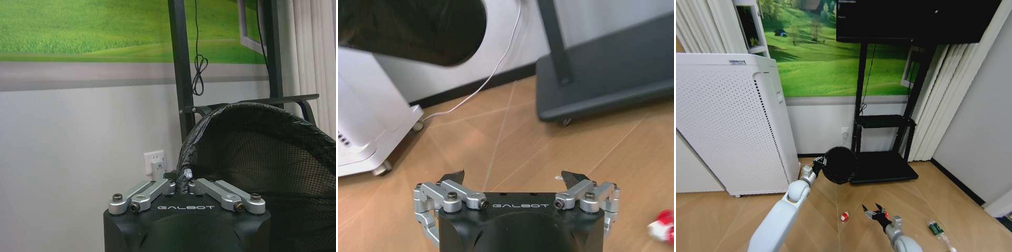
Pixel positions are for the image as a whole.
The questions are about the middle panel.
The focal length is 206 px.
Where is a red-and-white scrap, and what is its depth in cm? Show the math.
Location: (663, 228)
Endpoints: (660, 212), (660, 240)
Span in pixels = 240 - 212 = 28 px
True span ≈ 4.0 cm
Depth = focal length * true span / span in pixels = 206 * 4.0 / 28 = 29.4 cm
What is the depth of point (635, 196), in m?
0.344
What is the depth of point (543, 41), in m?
0.828
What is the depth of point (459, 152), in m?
0.668
